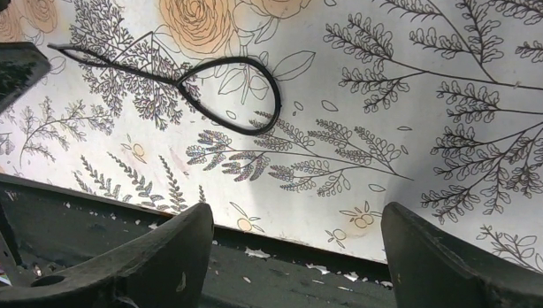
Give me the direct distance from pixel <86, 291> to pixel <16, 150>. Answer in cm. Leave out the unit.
26.9
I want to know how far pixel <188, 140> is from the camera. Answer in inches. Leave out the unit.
7.6
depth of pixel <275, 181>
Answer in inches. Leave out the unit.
6.8
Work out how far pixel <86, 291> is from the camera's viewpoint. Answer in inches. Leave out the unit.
2.7
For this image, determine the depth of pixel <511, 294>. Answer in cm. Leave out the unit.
5.9
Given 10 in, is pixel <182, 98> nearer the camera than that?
Yep.
